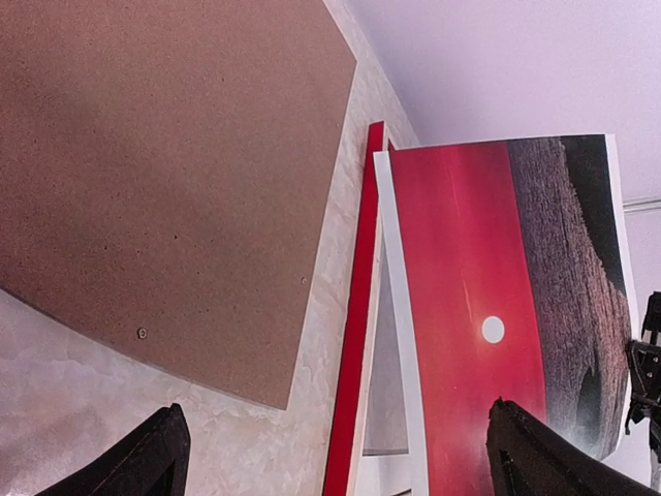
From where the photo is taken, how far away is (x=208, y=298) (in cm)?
17.9

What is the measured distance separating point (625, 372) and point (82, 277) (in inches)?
19.24

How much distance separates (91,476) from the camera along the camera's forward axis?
0.177ft

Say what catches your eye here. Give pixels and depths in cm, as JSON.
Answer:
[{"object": "board", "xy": [156, 155], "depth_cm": 15.9}]

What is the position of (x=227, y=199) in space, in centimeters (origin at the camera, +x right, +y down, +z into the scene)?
(-5.9, -2.8, 20.1)

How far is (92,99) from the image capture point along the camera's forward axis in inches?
5.01

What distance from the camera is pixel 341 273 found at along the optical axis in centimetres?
32.3

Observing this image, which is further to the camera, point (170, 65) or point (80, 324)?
point (170, 65)

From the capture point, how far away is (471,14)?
0.446 metres

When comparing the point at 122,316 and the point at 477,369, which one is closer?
the point at 122,316

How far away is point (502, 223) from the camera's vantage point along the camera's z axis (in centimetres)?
32.7

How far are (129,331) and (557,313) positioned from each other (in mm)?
352

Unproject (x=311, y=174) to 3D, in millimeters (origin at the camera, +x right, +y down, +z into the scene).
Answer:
(-16, -60, 288)

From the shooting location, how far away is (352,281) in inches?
13.25

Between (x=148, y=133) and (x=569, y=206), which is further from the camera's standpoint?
(x=569, y=206)

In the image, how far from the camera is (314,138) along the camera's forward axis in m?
0.301

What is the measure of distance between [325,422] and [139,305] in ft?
0.610

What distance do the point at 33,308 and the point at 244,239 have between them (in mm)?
126
